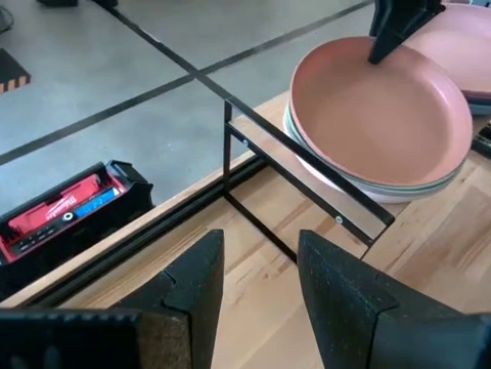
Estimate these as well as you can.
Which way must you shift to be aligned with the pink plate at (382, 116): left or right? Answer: To reach the pink plate at (382, 116), the hand has to go right.
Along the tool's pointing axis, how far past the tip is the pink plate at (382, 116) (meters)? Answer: Looking down the gripper's axis, the fingertips are behind the pink plate at (382, 116) by 0.274m.
